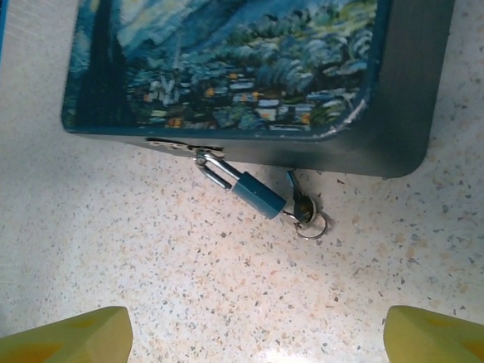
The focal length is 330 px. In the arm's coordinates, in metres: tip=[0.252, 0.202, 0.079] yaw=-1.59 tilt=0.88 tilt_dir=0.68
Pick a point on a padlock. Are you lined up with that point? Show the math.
Padlock: pixel (248, 188)
Where the gripper would land if it went straight down: (348, 298)
Error right in the image ≈ -0.038 m
Error up in the image ≈ 0.051 m
Image right, in the arm's axes = (cos(yaw), sin(yaw)) = (cos(-1.59), sin(-1.59)) = (-0.019, -1.000)
Image up, in the arm's axes = (-sin(yaw), cos(yaw)) = (1.000, -0.019)
Move = error right × image right + error up × image up = -0.038 × (-0.019, -1.000) + 0.051 × (1.000, -0.019) = (0.052, 0.037) m
New position = tip + move = (0.252, 0.202) + (0.052, 0.037) = (0.304, 0.239) m
Length of the move = √(0.052² + 0.037²) = 0.064 m
Lined up (within 0.02 m)? 0.064 ≥ 0.02, so no
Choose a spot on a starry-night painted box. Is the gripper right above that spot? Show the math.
Starry-night painted box: pixel (323, 84)
Where the gripper would land if it went straight down: (348, 298)
Error right in the image ≈ 0.028 m, after correcting for the viewing angle (in raw pixels, the point is left of the landing spot)
Error up in the image ≈ 0.060 m
Image right, in the arm's axes = (cos(yaw), sin(yaw)) = (cos(-1.59), sin(-1.59)) = (-0.019, -1.000)
Image up, in the arm's axes = (-sin(yaw), cos(yaw)) = (1.000, -0.019)
Move = error right × image right + error up × image up = 0.028 × (-0.019, -1.000) + 0.060 × (1.000, -0.019) = (0.059, -0.029) m
New position = tip + move = (0.252, 0.202) + (0.059, -0.029) = (0.311, 0.173) m
Length of the move = √(0.059² + (-0.029)²) = 0.066 m
Lined up (within 0.02 m)? 0.066 ≥ 0.02, so no
